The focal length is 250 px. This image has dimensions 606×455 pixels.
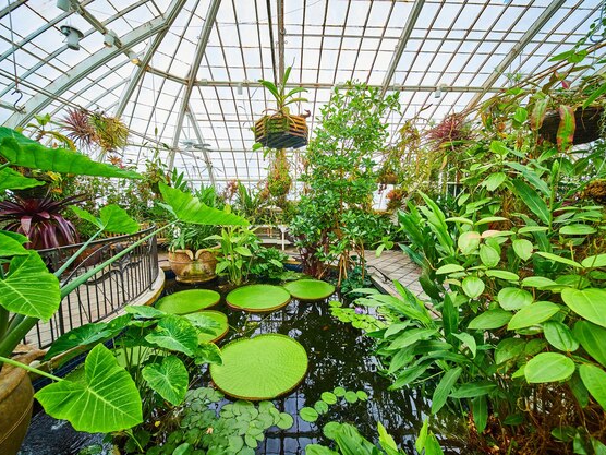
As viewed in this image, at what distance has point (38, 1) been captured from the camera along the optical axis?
5228 mm

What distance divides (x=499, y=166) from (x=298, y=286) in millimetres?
2513

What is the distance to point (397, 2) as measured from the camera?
742 cm

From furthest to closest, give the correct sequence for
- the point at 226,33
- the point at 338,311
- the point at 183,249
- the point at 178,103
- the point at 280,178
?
the point at 178,103, the point at 226,33, the point at 280,178, the point at 183,249, the point at 338,311

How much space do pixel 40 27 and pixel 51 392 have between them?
9.06 meters

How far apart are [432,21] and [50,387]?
11461 mm

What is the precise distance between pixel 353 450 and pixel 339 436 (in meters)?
0.06

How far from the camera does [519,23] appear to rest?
28.0 ft

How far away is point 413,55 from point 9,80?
40.8 ft

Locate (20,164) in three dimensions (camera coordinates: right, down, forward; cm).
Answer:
(-93, -21, 77)

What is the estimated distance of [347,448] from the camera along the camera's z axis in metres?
0.90

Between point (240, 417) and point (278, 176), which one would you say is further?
point (278, 176)

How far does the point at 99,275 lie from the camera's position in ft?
11.1

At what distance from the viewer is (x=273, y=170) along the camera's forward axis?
5.02 m

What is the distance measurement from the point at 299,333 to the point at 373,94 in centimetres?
281

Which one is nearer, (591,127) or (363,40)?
(591,127)

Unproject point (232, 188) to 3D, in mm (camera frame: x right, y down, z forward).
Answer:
(-1753, -970, 6002)

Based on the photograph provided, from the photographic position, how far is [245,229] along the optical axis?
136 inches

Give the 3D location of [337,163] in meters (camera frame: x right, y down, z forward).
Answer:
(0.41, -0.79, 3.03)

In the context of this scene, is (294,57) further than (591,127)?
Yes

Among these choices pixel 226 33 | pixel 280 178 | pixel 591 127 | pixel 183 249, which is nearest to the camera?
pixel 591 127

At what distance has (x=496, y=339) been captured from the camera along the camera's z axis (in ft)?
4.48

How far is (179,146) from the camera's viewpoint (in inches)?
457
